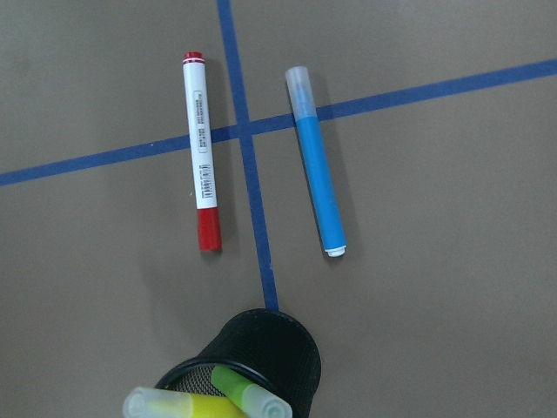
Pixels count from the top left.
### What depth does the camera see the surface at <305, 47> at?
about 28.5 centimeters

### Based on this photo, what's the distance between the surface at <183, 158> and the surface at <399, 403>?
about 23.9 centimeters

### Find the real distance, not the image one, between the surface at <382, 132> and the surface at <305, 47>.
about 8.2 centimeters

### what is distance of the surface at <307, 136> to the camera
about 27.5 centimeters

